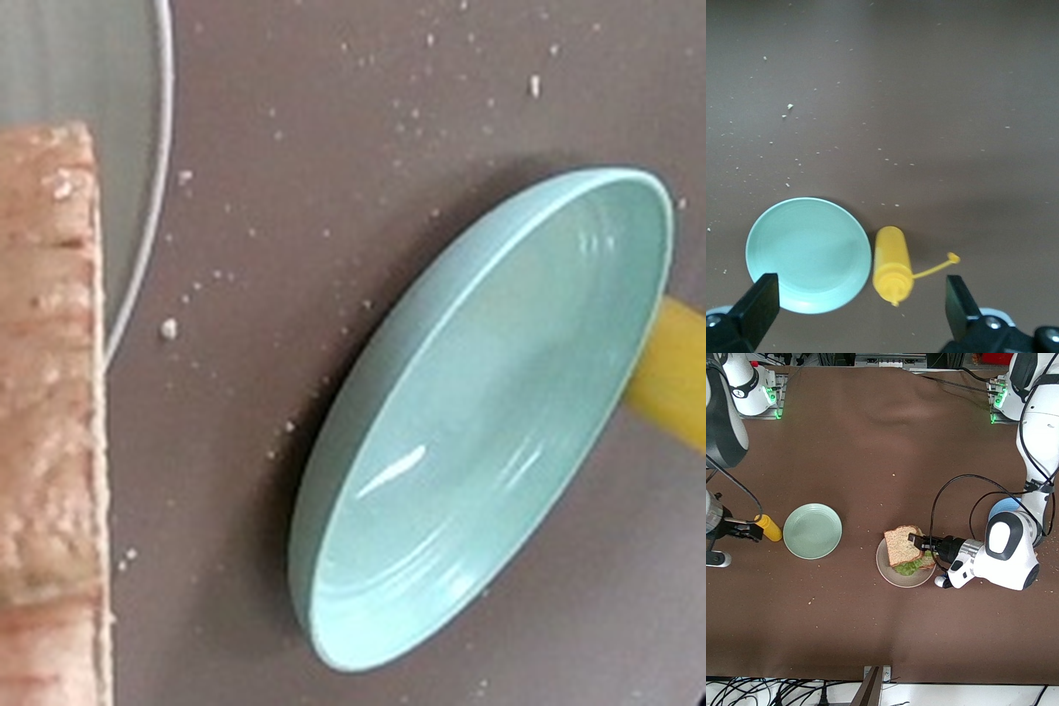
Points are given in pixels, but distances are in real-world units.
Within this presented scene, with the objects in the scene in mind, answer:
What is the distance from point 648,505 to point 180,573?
503mm

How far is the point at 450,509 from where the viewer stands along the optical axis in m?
0.545

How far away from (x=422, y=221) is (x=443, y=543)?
172 millimetres

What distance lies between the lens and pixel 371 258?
40.8cm

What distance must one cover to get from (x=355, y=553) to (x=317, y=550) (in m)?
0.068

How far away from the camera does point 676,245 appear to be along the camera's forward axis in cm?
62.9

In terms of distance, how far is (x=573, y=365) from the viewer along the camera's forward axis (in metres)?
0.554

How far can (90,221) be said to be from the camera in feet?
0.496

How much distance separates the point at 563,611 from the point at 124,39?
0.646m

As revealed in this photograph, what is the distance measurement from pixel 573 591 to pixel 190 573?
44.8 centimetres

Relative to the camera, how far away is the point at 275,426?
413 millimetres

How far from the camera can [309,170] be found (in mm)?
358

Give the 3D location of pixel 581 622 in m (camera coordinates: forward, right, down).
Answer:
(0.883, 0.145, 0.176)

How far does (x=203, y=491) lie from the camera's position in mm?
397

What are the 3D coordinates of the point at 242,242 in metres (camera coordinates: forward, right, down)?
(0.348, -0.030, -0.028)

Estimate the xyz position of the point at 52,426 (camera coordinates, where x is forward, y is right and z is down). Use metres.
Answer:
(0.113, -0.026, 0.006)

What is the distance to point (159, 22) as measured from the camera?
243 mm
